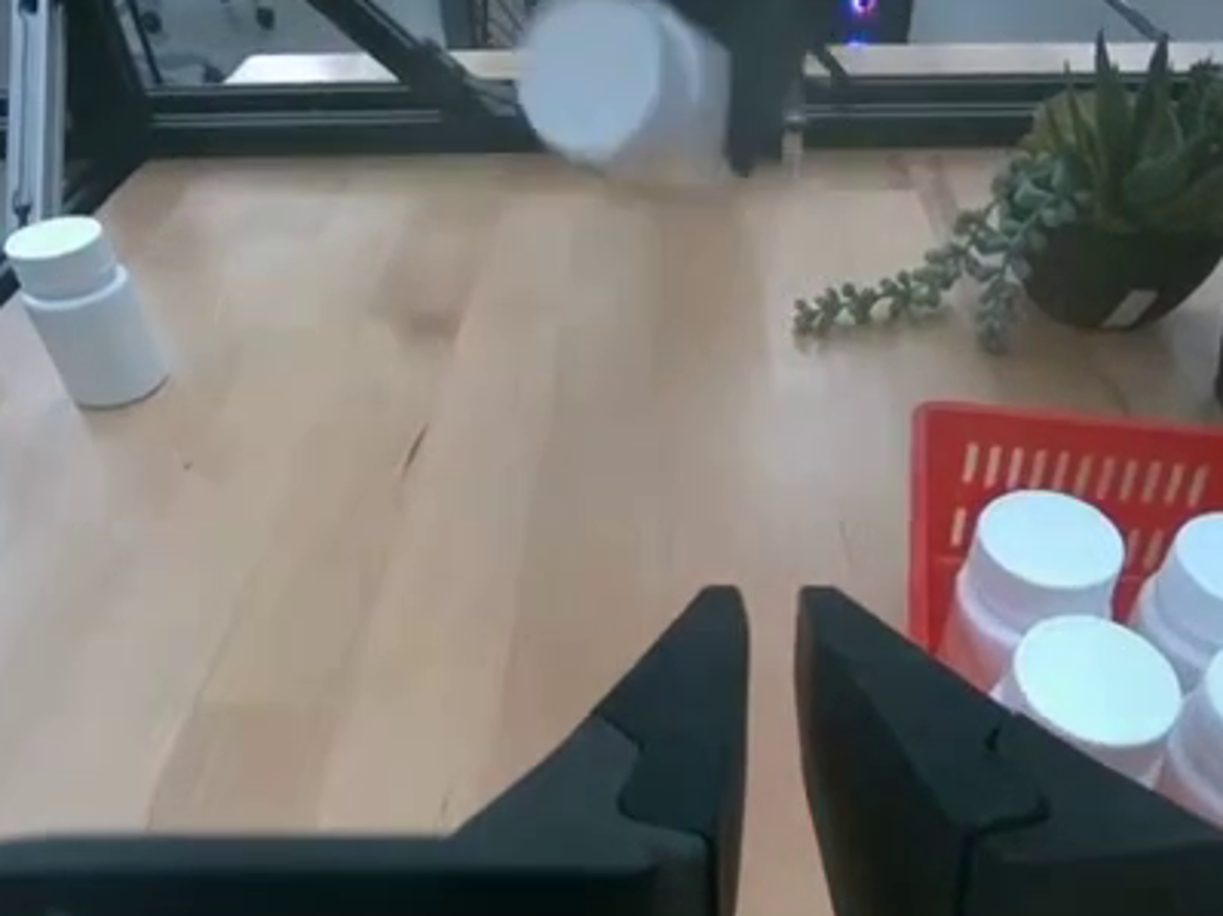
Looking at the bottle cap at (59, 252), how wide is it (millimetres)? Digits only. Answer: 34
What's the depth of the bottle cap at (59, 252) in this frame (millimetres)? Digits only. Answer: 378
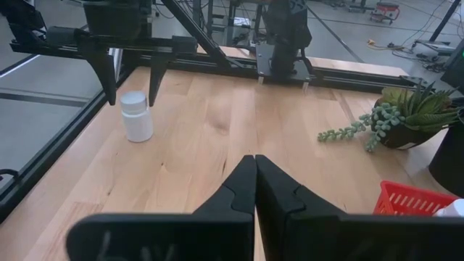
What's the depth of the black pot at (446, 164) in this frame (millimetres)? Digits only. Answer: 342
